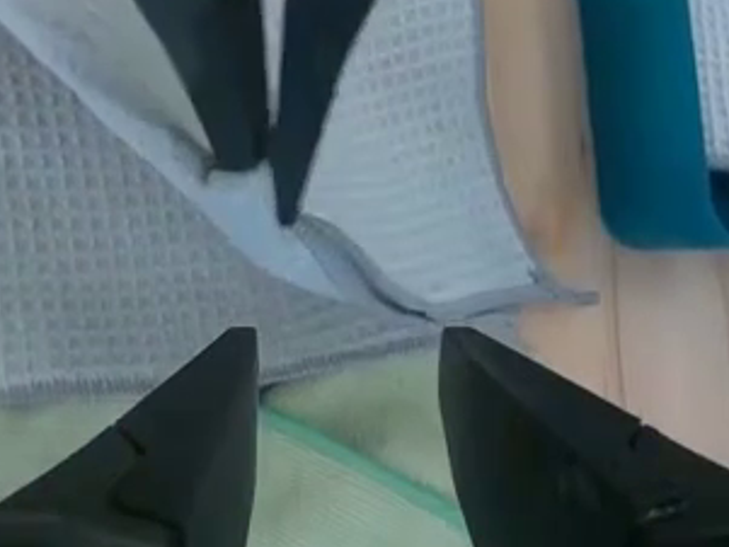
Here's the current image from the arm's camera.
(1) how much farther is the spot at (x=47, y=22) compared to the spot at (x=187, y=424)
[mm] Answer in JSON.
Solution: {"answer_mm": 194}
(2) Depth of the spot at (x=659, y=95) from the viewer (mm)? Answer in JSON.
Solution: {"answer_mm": 319}
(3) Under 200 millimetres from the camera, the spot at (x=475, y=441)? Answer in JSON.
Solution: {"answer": true}
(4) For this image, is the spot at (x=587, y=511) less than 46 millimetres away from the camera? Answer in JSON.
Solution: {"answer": false}
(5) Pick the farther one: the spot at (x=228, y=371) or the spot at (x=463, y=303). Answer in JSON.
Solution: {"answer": "spot at (x=463, y=303)"}
